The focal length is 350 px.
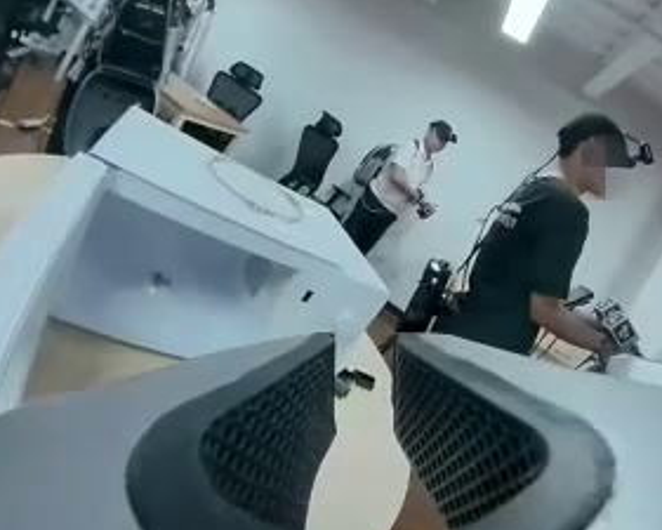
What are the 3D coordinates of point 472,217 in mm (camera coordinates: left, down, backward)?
(-1233, -378, -2960)

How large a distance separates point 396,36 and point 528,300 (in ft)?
9.548

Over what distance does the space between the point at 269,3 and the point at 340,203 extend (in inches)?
89.78

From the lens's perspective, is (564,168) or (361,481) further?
(564,168)

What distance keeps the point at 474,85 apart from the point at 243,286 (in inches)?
115.77

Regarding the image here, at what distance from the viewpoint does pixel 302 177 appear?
2.964 meters

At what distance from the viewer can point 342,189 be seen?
10.544 feet

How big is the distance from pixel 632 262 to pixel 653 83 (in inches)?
63.48

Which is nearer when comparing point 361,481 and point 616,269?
point 361,481

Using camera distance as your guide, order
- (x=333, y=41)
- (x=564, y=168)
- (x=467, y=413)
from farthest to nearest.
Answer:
1. (x=333, y=41)
2. (x=564, y=168)
3. (x=467, y=413)

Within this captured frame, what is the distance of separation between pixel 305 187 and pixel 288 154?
61.3 centimetres

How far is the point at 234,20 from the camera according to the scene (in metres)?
3.206

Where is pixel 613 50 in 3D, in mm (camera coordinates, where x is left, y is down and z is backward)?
(-2319, -1621, -2006)

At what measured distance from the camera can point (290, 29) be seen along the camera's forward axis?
10.019 feet

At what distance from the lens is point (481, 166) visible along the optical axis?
2841 millimetres

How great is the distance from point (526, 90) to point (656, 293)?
213.2 cm

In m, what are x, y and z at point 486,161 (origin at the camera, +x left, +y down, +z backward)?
(-1.355, -0.860, -2.819)

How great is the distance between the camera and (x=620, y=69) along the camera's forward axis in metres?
1.840

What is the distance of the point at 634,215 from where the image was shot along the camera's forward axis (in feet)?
8.307

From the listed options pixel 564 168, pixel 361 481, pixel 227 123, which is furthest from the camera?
pixel 227 123

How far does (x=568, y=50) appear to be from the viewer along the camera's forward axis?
2.352m

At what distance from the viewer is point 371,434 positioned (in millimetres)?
681

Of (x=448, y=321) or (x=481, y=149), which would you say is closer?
(x=448, y=321)
